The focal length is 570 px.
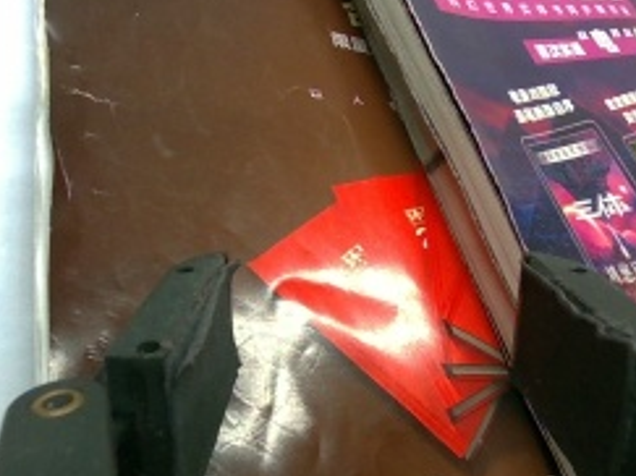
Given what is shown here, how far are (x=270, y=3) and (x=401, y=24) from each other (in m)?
0.040

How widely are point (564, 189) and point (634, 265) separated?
0.090ft

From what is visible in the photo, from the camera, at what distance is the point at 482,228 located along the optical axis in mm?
137

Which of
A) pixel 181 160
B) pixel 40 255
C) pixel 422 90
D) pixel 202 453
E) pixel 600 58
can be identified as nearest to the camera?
pixel 202 453

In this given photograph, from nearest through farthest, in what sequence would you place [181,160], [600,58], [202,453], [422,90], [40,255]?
[202,453] → [40,255] → [181,160] → [422,90] → [600,58]

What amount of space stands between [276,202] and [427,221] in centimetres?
4.2

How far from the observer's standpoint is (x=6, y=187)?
114 millimetres

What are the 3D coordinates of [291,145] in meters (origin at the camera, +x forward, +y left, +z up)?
(0.144, 0.007, 0.023)

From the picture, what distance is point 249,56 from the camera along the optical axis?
15.4cm

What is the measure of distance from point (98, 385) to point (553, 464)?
4.20 inches

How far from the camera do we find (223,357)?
8.5 cm

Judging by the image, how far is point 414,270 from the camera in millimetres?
139

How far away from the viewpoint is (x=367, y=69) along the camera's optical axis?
0.560ft

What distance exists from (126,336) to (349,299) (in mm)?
65

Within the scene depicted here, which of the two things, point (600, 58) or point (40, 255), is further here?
point (600, 58)

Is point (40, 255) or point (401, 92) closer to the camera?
point (40, 255)

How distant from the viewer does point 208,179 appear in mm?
129

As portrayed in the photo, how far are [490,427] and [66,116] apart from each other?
0.115 metres

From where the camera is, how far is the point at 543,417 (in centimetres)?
9.3

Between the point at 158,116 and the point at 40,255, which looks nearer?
the point at 40,255

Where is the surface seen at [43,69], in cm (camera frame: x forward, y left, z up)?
(12.4, 5.9, 3.6)

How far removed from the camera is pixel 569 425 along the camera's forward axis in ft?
0.276

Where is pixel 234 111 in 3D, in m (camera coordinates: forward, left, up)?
(0.142, 0.021, 0.031)
